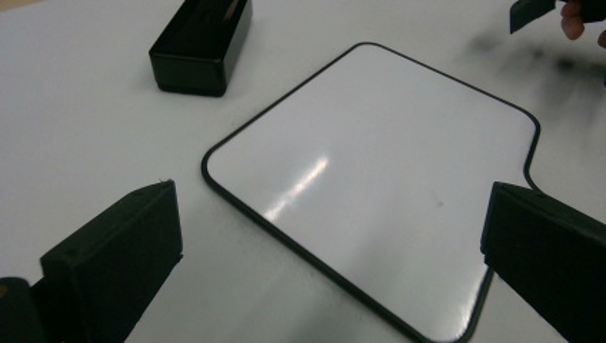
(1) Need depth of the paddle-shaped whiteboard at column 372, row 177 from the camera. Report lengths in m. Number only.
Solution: 0.184
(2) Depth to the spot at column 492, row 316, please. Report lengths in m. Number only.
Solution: 0.143
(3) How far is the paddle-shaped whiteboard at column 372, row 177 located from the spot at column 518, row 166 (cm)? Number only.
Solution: 10.3
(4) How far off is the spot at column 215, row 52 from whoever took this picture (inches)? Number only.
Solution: 8.2
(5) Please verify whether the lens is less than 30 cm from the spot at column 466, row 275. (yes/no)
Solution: yes
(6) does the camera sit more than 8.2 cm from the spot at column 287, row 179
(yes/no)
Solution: yes
